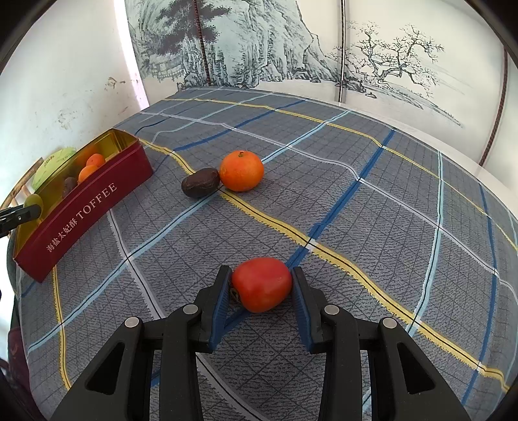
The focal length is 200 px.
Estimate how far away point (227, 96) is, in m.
0.45
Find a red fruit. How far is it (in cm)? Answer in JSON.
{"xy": [262, 285], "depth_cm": 10.1}
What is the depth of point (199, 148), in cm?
25.5
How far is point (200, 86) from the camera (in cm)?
60.7
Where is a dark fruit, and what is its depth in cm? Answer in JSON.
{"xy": [200, 182], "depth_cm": 16.8}
